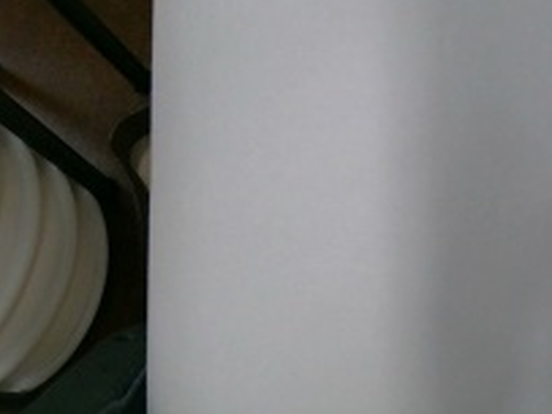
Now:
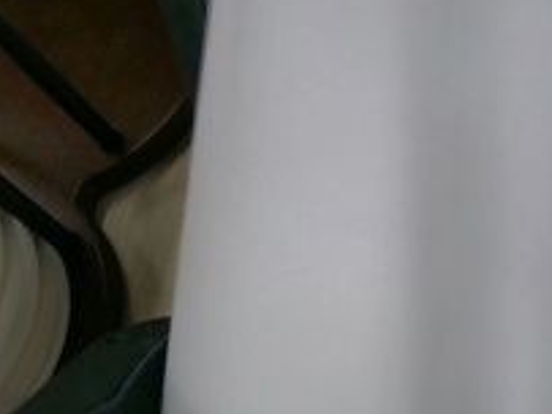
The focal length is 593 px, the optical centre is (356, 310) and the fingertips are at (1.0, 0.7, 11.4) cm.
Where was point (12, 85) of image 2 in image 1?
[43, 24]
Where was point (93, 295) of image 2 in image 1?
[130, 245]
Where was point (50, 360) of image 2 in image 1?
[88, 311]
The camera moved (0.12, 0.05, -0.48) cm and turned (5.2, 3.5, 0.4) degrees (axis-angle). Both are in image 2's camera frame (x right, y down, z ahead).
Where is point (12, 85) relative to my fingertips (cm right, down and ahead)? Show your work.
In image 1: (43, 24)
Lens distortion: small
Without the rotation = (43, 24) rotated by (-5.2, -3.5, -0.4) degrees = (7, 82)
Disparity in x = 7 - 12 = -5 px, too small to triangulate
Depth: about 20.8 cm
Right of the camera: about -12.2 cm
Down from the camera: about -8.0 cm
From the fingertips = (right, down, depth) - fingertips = (-12.2, -8.0, 20.8) - (1.0, 0.7, 11.4) = (-13.2, -8.7, 9.4) cm
Would closing now pinch that exact spot? no
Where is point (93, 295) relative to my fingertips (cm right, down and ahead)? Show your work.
In image 1: (130, 245)
Lens distortion: small
Without the rotation = (130, 245) rotated by (-5.2, -3.5, -0.4) degrees = (89, 300)
Disparity in y = 300 - 295 = 5 px, too small to triangulate
Depth: about 17.3 cm
Right of the camera = (x - centre x) * depth / focal length = (93 - 356) * 17.3 / 593 = -7.7 cm
Down from the camera = (y - centre y) * depth / focal length = (295 - 310) * 17.3 / 593 = -0.4 cm
From the fingertips = (right, down, depth) - fingertips = (-7.7, -0.4, 17.3) - (1.0, 0.7, 11.4) = (-8.7, -1.1, 5.9) cm
Would closing now pinch that exact spot? no
